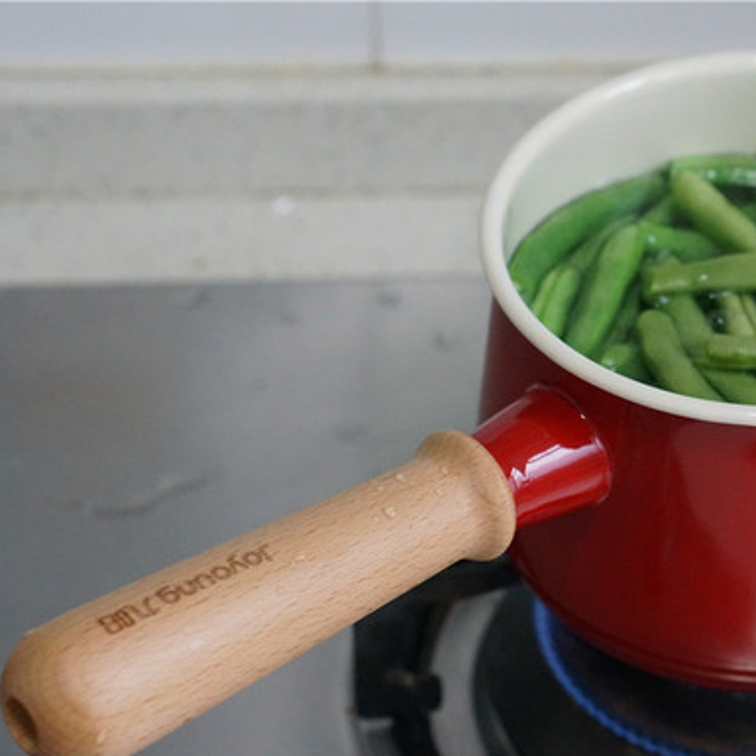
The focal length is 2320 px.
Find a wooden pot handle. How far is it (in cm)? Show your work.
Pixel: (246, 605)
Endpoints: (10, 731), (501, 476)
Apparent span = sqrt((501 - 10)^2 + (731 - 476)^2) = 553 px
Physical span: about 12.9 cm
Distance from the camera = focal length * physical span / apparent span = 2320 * 12.9 / 553 = 54.1 cm
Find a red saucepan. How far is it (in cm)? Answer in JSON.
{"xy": [639, 456], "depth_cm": 59.1}
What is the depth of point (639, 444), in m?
0.59
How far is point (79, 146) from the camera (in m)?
0.88
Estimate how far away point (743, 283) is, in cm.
65.7
